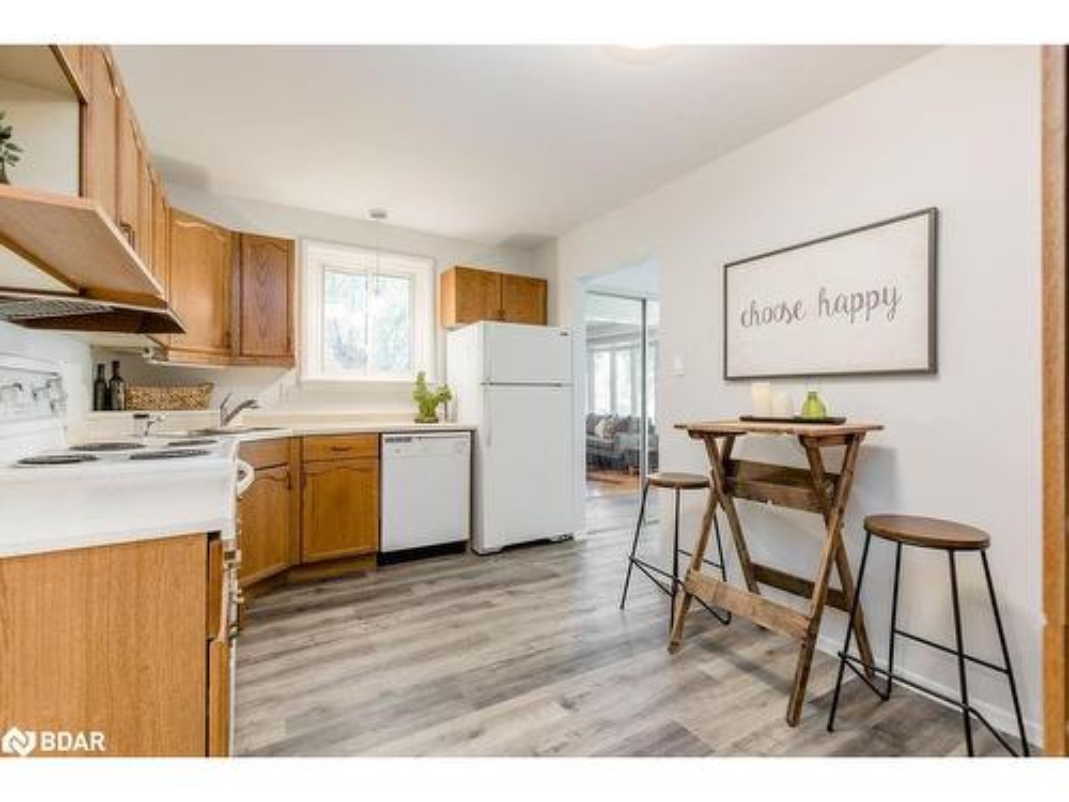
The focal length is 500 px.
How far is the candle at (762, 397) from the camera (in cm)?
212.3
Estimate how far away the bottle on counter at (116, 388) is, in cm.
263.5
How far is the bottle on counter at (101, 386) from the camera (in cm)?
260.2
